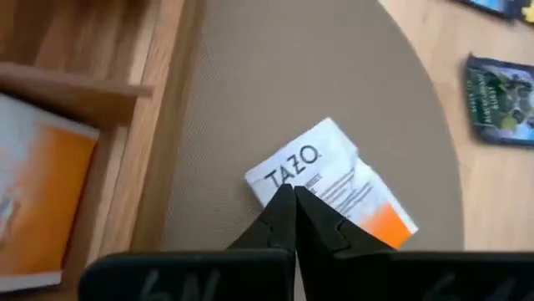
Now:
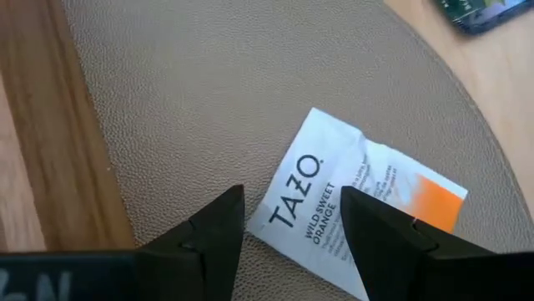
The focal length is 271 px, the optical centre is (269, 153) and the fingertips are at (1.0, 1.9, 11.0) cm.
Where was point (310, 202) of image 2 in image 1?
[299, 180]
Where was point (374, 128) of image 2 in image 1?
[368, 152]
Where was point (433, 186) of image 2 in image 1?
[395, 213]
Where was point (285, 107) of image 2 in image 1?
[311, 107]
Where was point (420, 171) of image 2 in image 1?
[388, 198]
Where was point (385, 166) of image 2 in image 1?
[364, 181]
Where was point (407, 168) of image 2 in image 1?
[380, 191]
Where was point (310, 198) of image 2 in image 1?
[300, 178]
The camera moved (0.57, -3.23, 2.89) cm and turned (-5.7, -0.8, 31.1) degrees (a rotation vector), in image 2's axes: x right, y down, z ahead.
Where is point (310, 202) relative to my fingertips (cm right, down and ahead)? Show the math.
Same point in image 1: (299, 180)
Lens distortion: small
With the camera's turn undone = (299, 180) rotated by (5.7, 0.8, -31.1) degrees = (305, 134)
Shift in y = 134 − 202 = -68 px
Pixels from centre = 134 − 153 = -19 px
Depth = (focal length × move down − pixels from centre × move ahead) ÷ shift = (271 × (-3.23) − (-19) × 2.89) ÷ (-68) = (-875.33 − (-54.91)) ÷ (-68) = -820.42 ÷ (-68) = 12.1 cm
Right of the camera = (x − centre x) × depth ÷ focal length = (310 − 269) × 12.1 ÷ 271 = 1.8 cm
Down from the camera = (y − centre y) × depth ÷ focal length = (202 − 153) × 12.1 ÷ 271 = 2.2 cm
From the fingertips = (right, down, depth) − fingertips = (1.8, 2.2, 12.1) − (1.0, 1.9, 11.0) = (0.8, 0.3, 1.1) cm
Would closing now pinch that exact spot? maybe
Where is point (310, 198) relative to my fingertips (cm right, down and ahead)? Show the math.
Same point in image 1: (300, 178)
Lens distortion: small
With the camera's turn undone = (300, 178) rotated by (5.7, 0.8, -31.1) degrees = (305, 132)
Shift in y = 132 − 198 = -66 px
Pixels from centre = 132 − 153 = -21 px
Depth = (focal length × move down − pixels from centre × move ahead) ÷ shift = (271 × (-3.23) − (-21) × 2.89) ÷ (-66) = (-875.33 − (-60.69)) ÷ (-66) = -814.64 ÷ (-66) = 12.3 cm
Right of the camera = (x − centre x) × depth ÷ focal length = (310 − 269) × 12.3 ÷ 271 = 1.9 cm
Down from the camera = (y − centre y) × depth ÷ focal length = (198 − 153) × 12.3 ÷ 271 = 2.0 cm
From the fingertips = (right, down, depth) − fingertips = (1.9, 2.0, 12.3) − (1.0, 1.9, 11.0) = (0.9, 0.1, 1.3) cm
Would closing now pinch that exact spot? maybe
